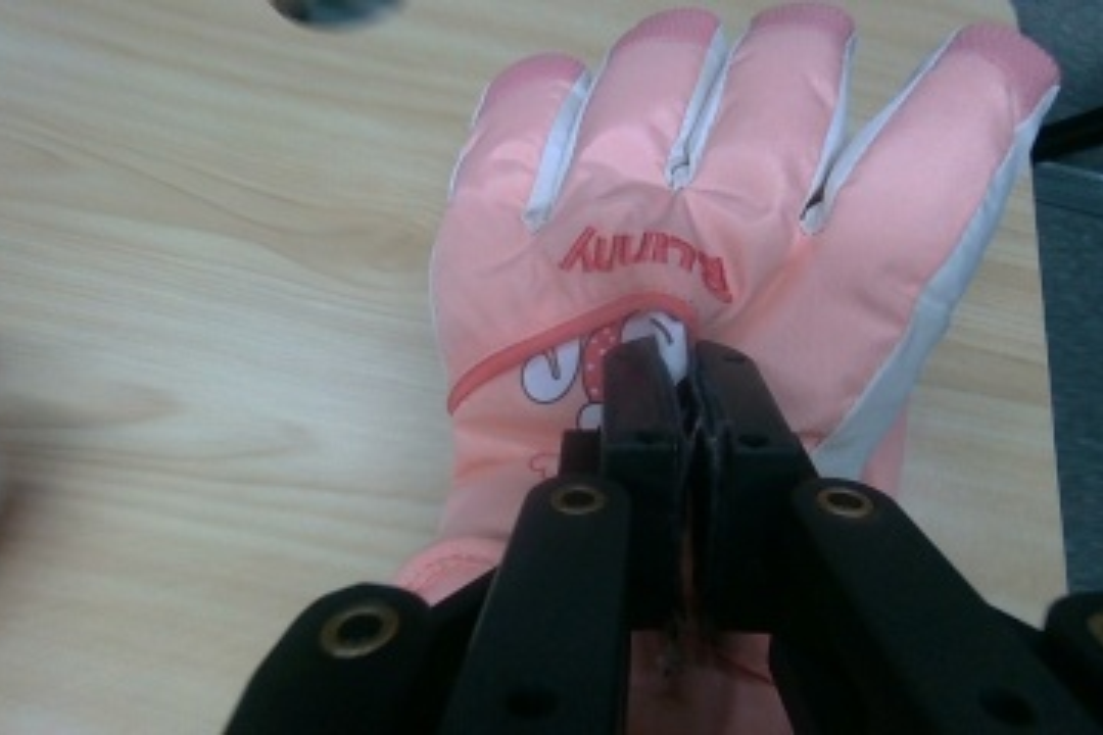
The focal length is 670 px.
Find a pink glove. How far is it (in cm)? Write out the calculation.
Pixel: (672, 209)
Edge pixels: (434, 281), (940, 335)
Size in pixels = sqrt((940 - 434)**2 + (335 - 281)**2) = 509 px
Actual size ~ 10.7 cm
Distance from the camera = focal length * actual size / size in pixels = 670 * 10.7 / 509 = 14.1 cm
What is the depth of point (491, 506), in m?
0.126
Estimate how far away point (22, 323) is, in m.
0.176
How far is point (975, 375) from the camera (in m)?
0.186
